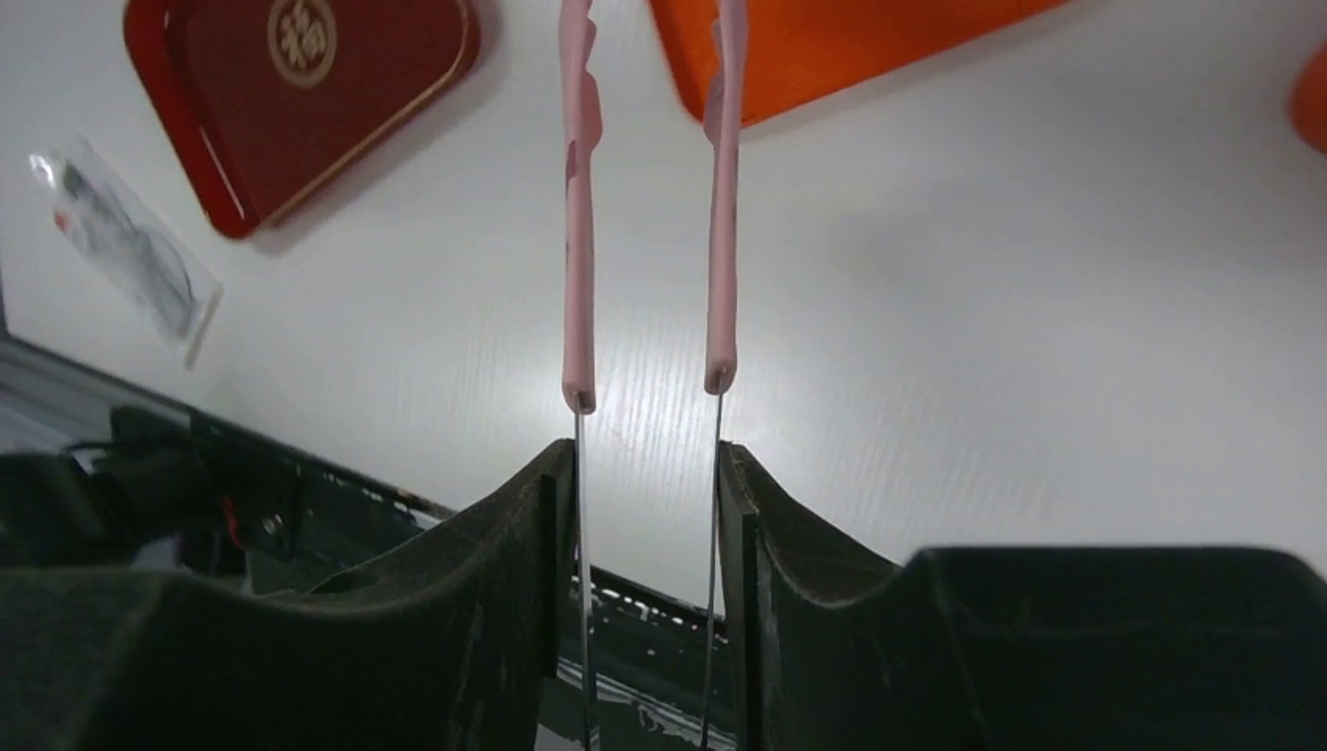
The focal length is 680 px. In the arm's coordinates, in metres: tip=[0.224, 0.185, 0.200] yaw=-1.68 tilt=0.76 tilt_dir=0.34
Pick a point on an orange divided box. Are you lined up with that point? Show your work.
Orange divided box: pixel (822, 43)
Going straight down, the gripper lands at: (820, 338)
Error right in the picture ≈ -0.003 m
Error up in the picture ≈ 0.130 m
Picture right, in the arm's axes = (cos(yaw), sin(yaw)) = (cos(-1.68), sin(-1.68)) = (-0.109, -0.994)
Picture up, in the arm's axes = (-sin(yaw), cos(yaw)) = (0.994, -0.109)
Move = error right · picture right + error up · picture up = -0.003 · (-0.109, -0.994) + 0.130 · (0.994, -0.109) = (0.130, -0.011) m
New position = tip + move = (0.224, 0.185) + (0.130, -0.011) = (0.354, 0.174) m
Distance to move = √(0.130² + (-0.011)²) = 0.130 m
Lined up (within 0.02 m)? 0.130 ≥ 0.02, so no
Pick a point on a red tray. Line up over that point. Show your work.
Red tray: pixel (284, 79)
Going straight down, the gripper lands at: (820, 338)
Error right in the picture ≈ -0.330 m
Error up in the picture ≈ 0.143 m
Picture right, in the arm's axes = (cos(yaw), sin(yaw)) = (cos(-1.68), sin(-1.68)) = (-0.109, -0.994)
Picture up, in the arm's axes = (-sin(yaw), cos(yaw)) = (0.994, -0.109)
Move = error right · picture right + error up · picture up = -0.330 · (-0.109, -0.994) + 0.143 · (0.994, -0.109) = (0.178, 0.312) m
New position = tip + move = (0.224, 0.185) + (0.178, 0.312) = (0.402, 0.497) m
Distance to move = √(0.178² + 0.312²) = 0.359 m
Lined up already (within 0.02 m)? 0.359 ≥ 0.02, so no
